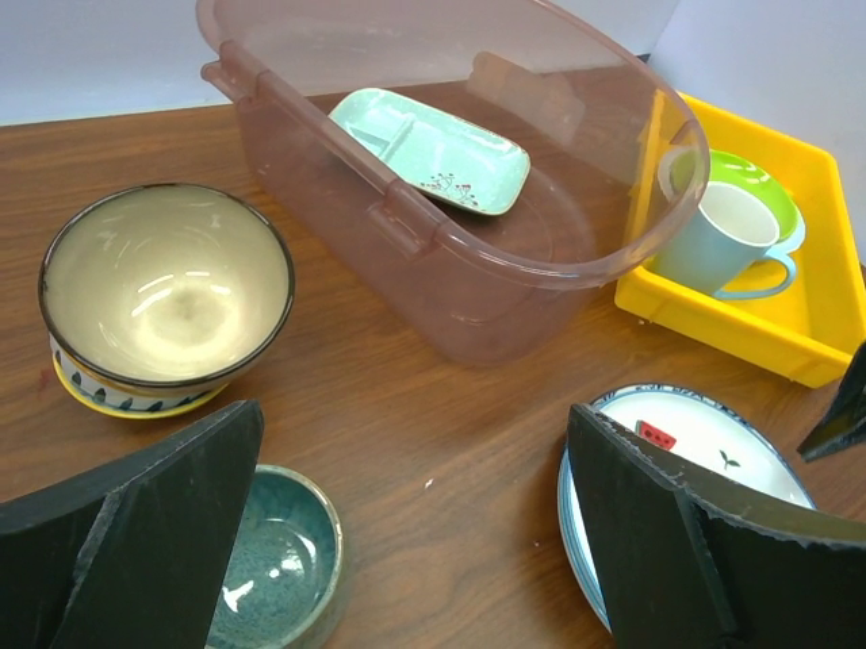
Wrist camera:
> Moving sideways, through which edge could the yellow tray at pixel [767, 334] leave the frame after the shorter trip: left or right?
right
> Pushed sideways the long way to the frame's border, which border does the teal mug hit, right or left?
left
> Sliding the camera sideways to centre the teal mug, which way should it move, right or left?
right
